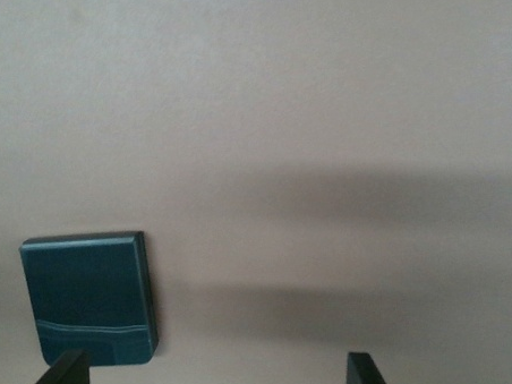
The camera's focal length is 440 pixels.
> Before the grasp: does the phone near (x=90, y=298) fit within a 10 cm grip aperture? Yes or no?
Yes.
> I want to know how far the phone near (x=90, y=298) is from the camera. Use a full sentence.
The depth of the phone near (x=90, y=298) is 10.4 in.
